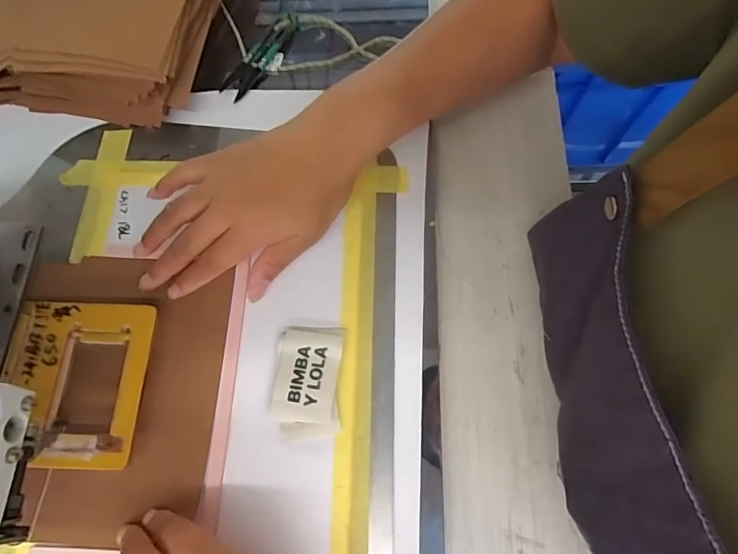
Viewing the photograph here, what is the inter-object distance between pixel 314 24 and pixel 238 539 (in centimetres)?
42.2

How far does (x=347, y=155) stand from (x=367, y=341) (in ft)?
0.423

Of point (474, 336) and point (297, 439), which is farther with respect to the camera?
point (474, 336)

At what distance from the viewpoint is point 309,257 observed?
1.083ft

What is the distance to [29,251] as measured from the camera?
30.9 centimetres

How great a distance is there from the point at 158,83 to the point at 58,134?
0.113 m

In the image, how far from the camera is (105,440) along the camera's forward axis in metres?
0.278

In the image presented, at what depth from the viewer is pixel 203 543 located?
0.232m

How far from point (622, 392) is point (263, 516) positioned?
21.7 centimetres

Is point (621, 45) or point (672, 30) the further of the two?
point (621, 45)

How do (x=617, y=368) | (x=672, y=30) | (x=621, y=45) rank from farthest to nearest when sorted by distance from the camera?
(x=621, y=45) → (x=672, y=30) → (x=617, y=368)

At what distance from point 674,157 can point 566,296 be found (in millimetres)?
89

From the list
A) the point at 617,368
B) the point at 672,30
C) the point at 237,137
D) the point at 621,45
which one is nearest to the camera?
the point at 617,368

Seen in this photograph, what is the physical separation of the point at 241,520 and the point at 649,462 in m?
0.228

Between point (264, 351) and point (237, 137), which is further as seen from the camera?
point (237, 137)

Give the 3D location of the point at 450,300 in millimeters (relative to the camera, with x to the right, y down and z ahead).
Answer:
(63, 18, 336)

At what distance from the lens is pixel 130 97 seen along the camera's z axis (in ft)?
1.148

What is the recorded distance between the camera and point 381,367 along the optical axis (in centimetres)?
30.2

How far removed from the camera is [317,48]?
393 mm

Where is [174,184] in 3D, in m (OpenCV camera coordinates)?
(-0.143, -0.068, 0.322)

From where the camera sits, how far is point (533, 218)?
357 mm

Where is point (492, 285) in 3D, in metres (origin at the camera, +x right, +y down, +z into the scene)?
(0.096, 0.006, 0.340)

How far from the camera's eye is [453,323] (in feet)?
1.081
